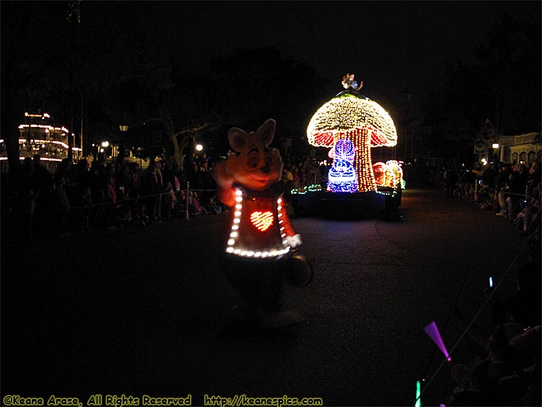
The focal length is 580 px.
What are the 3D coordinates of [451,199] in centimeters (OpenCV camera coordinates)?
(832, -17, 2681)

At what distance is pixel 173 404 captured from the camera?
4.06 meters

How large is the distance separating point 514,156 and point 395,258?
115 ft

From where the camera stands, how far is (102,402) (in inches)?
161

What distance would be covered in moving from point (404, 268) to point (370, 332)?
366cm

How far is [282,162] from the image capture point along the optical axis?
6.34 metres

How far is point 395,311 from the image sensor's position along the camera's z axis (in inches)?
258

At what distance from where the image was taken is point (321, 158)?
39875 mm

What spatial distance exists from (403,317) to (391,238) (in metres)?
6.66

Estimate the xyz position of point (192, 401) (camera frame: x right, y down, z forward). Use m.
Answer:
(-0.55, 1.39, 4.10)

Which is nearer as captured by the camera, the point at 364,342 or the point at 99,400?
the point at 99,400

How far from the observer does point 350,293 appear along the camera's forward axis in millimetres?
7391

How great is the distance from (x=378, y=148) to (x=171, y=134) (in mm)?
13566

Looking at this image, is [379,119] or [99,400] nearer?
[99,400]

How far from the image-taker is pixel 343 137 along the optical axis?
19.5 meters

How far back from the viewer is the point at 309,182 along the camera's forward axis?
26.8m

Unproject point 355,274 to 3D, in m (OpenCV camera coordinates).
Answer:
(1.25, 1.05, 8.62)

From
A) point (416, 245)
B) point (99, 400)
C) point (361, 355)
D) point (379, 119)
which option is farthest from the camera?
point (379, 119)

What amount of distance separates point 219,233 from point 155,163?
9706 mm

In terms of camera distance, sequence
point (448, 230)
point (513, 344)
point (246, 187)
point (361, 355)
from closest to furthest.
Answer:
1. point (513, 344)
2. point (361, 355)
3. point (246, 187)
4. point (448, 230)

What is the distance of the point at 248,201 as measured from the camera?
5.99 metres

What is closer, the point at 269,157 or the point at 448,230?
the point at 269,157

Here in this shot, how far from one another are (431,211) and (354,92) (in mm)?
4882
